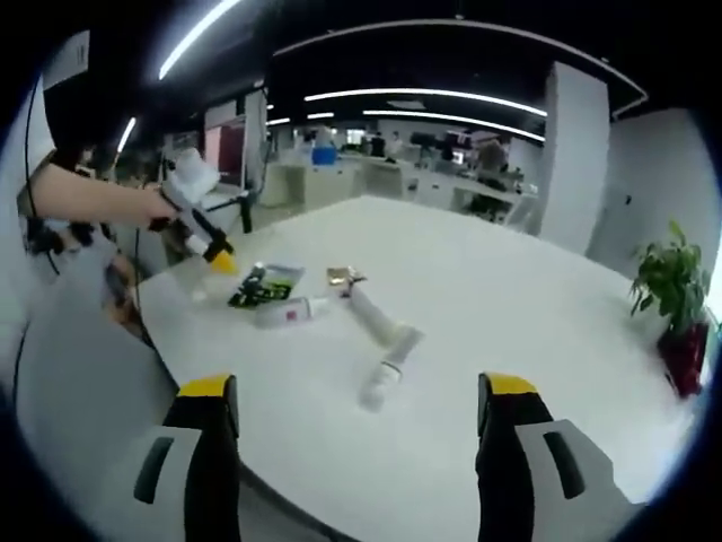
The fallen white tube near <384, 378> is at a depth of 261 millimetres.
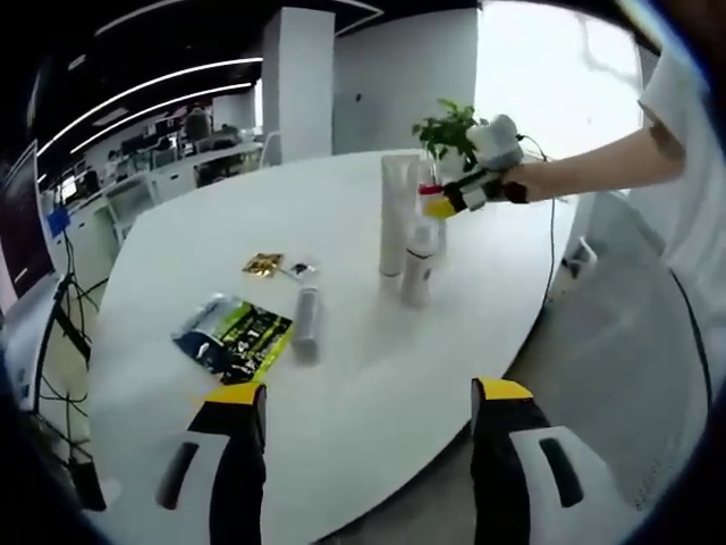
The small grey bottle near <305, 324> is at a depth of 257 millimetres.
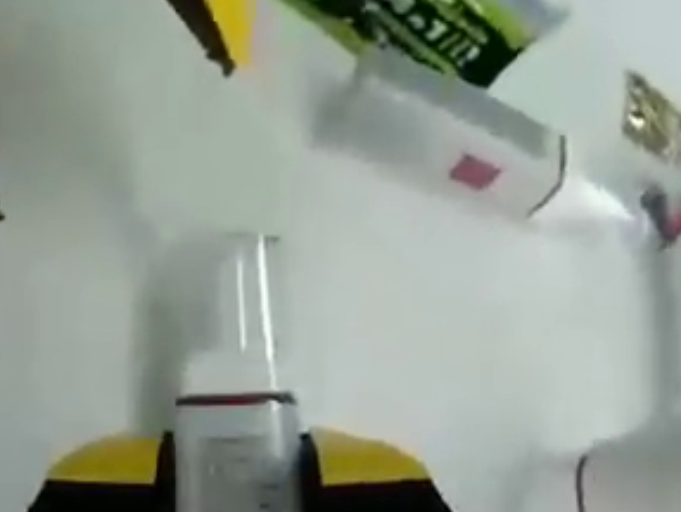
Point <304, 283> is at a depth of 159 millimetres.
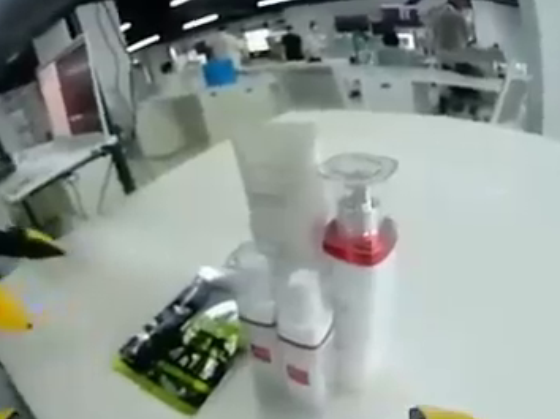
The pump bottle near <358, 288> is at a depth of 181 millimetres.
